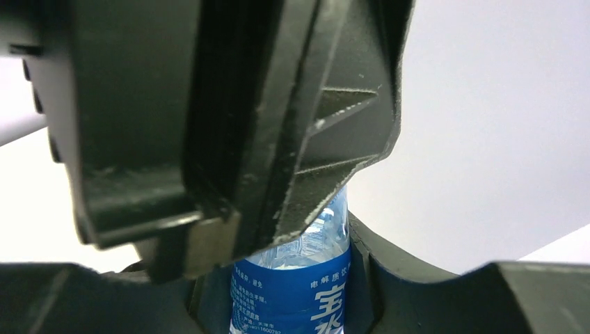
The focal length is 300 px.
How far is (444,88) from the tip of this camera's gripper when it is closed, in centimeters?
64.5

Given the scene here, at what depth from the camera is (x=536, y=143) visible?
0.688 metres

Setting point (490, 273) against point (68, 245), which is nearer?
point (490, 273)

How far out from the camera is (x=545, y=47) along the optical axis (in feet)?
1.913

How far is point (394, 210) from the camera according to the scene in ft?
2.829

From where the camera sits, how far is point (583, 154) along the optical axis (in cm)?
68.1

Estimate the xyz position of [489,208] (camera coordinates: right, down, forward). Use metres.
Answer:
(0.527, 0.112, 0.802)

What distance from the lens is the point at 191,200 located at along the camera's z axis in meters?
0.053

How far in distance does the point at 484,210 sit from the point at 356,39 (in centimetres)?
90.6

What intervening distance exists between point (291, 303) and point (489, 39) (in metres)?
0.700

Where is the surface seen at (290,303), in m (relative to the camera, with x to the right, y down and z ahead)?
(-0.001, 0.045, 0.099)

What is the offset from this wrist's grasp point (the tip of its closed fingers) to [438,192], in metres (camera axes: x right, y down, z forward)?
(0.393, 0.051, 0.655)

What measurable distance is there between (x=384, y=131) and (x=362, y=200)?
0.799m

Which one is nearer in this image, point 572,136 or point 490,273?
point 490,273

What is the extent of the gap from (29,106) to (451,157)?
932mm

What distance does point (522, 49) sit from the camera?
593mm

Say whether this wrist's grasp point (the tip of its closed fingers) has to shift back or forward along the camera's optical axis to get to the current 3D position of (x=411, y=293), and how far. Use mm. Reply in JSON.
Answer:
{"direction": "back", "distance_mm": 67}

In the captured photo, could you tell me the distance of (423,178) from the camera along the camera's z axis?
2.600 feet

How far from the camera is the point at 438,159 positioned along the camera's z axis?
75.6 cm

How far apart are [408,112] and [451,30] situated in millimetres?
186

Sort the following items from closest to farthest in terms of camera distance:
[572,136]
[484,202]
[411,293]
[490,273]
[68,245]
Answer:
[490,273]
[411,293]
[68,245]
[572,136]
[484,202]

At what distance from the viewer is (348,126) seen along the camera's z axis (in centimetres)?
8.2

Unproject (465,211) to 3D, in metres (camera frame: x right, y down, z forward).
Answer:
(0.473, 0.124, 0.820)

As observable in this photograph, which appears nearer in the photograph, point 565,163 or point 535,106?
point 535,106

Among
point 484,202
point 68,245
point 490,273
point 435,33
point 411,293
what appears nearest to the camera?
point 490,273

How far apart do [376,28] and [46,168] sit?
0.727m

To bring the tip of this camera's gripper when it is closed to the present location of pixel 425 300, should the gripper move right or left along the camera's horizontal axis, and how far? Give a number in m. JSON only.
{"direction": "right", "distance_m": 0.036}
